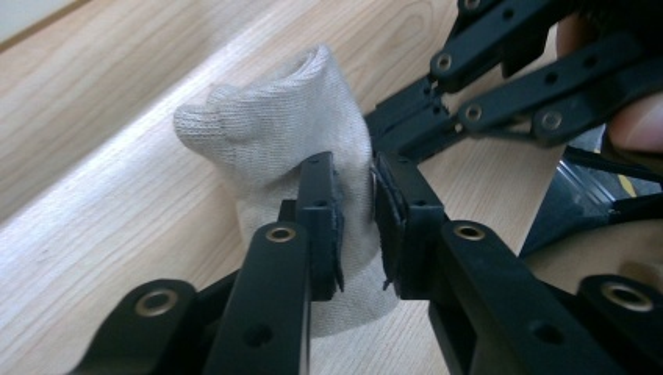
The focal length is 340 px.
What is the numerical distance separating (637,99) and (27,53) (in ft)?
0.627

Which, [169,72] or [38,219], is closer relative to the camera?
[38,219]

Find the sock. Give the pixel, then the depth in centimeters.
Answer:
(272, 133), 8.7 centimeters

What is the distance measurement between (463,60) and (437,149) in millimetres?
31

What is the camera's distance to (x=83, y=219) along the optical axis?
0.112 metres

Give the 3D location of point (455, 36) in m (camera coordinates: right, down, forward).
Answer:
(0.046, -0.056, 0.125)

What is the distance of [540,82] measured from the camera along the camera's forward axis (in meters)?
0.102

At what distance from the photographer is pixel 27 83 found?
0.115 m

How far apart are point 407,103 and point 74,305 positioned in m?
0.129

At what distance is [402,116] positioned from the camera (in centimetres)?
12.3

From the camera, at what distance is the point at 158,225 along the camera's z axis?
119mm

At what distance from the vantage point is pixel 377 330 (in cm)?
13.7

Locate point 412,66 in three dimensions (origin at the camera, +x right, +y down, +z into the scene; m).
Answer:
(0.042, -0.063, 0.176)

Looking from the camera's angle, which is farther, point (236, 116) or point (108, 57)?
point (108, 57)

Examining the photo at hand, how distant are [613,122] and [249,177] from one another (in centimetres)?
10.4

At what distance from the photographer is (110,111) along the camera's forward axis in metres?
0.122

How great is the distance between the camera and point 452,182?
0.548 feet

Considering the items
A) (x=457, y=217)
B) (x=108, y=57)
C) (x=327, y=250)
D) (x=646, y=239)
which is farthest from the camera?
(x=646, y=239)
